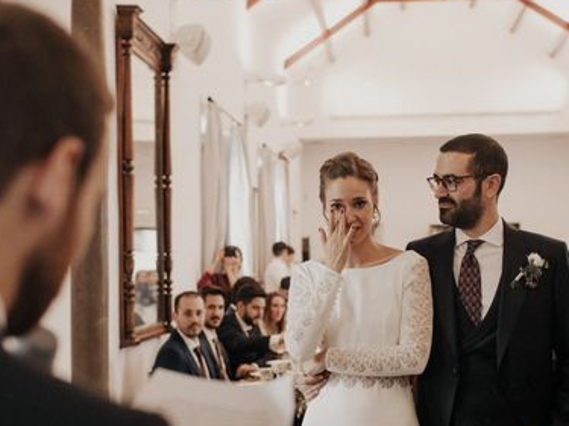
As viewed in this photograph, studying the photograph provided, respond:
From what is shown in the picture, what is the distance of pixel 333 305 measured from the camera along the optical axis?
2869 millimetres

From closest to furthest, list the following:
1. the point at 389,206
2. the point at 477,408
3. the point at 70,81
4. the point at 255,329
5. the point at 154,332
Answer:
the point at 70,81, the point at 477,408, the point at 154,332, the point at 255,329, the point at 389,206

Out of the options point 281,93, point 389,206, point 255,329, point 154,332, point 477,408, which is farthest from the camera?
point 389,206

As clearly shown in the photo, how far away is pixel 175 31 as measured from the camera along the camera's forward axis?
23.7 feet

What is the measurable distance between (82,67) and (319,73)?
1781 cm

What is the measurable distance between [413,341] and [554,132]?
1623cm

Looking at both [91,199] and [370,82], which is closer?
[91,199]

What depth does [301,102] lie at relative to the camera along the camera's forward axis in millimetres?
18229

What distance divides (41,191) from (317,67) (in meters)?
17.7

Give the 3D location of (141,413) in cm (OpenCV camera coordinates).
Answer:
(-11, 16, 79)

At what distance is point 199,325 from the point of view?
218 inches

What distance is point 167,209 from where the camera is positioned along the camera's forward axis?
249 inches

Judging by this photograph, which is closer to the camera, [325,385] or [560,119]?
[325,385]

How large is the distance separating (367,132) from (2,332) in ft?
58.2

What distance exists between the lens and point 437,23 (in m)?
18.3

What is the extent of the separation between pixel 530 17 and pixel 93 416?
1725cm

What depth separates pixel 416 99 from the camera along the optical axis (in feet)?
60.8

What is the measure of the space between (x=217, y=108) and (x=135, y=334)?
3.90 meters

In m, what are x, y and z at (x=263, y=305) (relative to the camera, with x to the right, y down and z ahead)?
(-0.16, 0.70, 7.45)

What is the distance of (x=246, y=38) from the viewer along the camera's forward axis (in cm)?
1179

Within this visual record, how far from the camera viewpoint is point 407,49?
18.5 meters

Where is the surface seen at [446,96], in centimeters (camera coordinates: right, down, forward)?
(302, -217, 1847)

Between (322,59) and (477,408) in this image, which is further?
(322,59)
